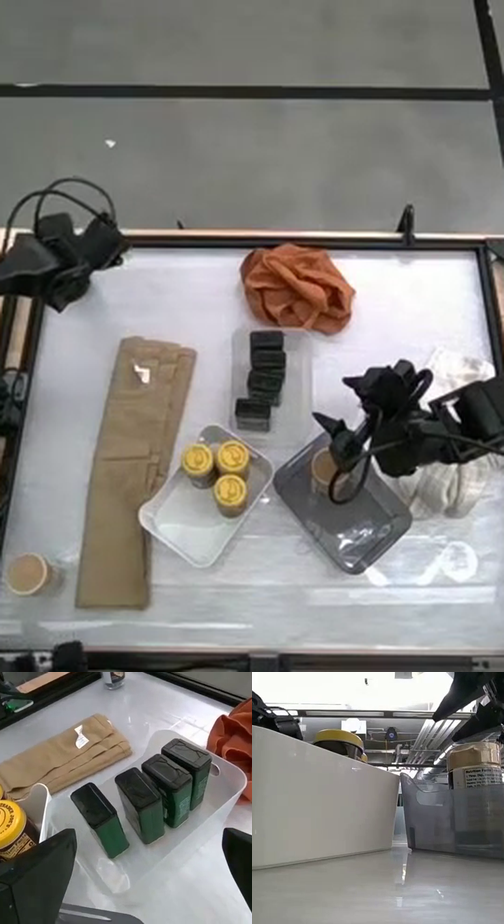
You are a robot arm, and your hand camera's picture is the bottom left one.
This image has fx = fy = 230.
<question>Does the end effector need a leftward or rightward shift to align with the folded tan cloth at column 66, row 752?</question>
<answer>Left!</answer>
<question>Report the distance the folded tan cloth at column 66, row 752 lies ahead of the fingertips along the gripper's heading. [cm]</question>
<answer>Something like 34 cm.</answer>
